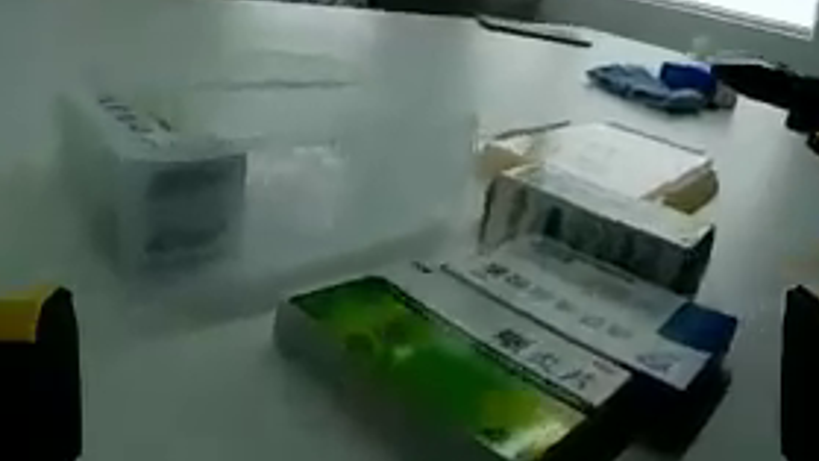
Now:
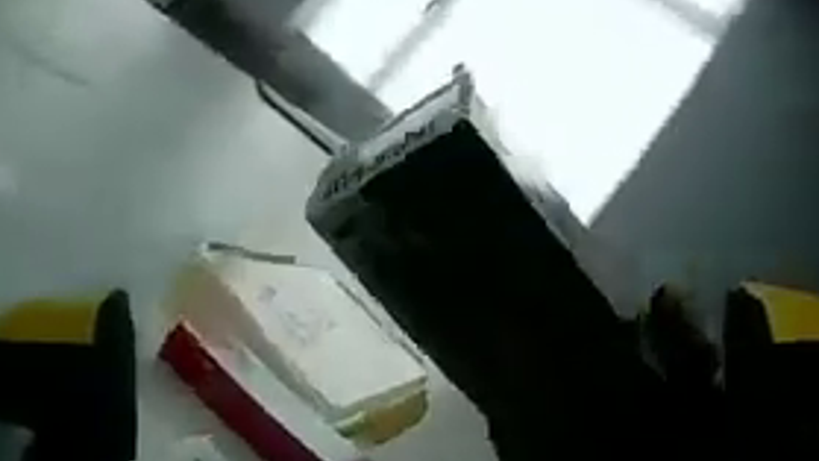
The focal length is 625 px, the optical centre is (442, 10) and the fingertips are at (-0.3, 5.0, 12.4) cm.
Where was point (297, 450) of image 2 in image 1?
[621, 229]
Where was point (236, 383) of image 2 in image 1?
[562, 199]
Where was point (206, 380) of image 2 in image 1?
[533, 211]
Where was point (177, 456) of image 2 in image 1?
[525, 243]
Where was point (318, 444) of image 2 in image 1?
[639, 221]
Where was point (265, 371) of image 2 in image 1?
[577, 191]
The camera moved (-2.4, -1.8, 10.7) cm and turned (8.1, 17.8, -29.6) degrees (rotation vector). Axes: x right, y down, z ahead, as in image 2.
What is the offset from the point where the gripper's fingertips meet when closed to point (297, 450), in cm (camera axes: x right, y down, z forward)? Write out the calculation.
In image 1: (621, 229)
Lens distortion: too large to triangulate
Depth by eye ~ 24.3 cm
Right of the camera ~ -7.0 cm
Down from the camera ~ 21.5 cm
Offset = (right, down, depth) - fingertips = (-7.0, 21.5, 24.3) - (-0.3, 5.0, 12.4) = (-6.7, 16.5, 11.9) cm
Between the fingers? no
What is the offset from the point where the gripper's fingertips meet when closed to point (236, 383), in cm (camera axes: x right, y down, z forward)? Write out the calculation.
In image 1: (562, 199)
Lens distortion: too large to triangulate
Depth by eye ~ 25.7 cm
Right of the camera ~ -10.2 cm
Down from the camera ~ 18.5 cm
Offset = (right, down, depth) - fingertips = (-10.2, 18.5, 25.7) - (-0.3, 5.0, 12.4) = (-9.9, 13.5, 13.3) cm
Between the fingers? no
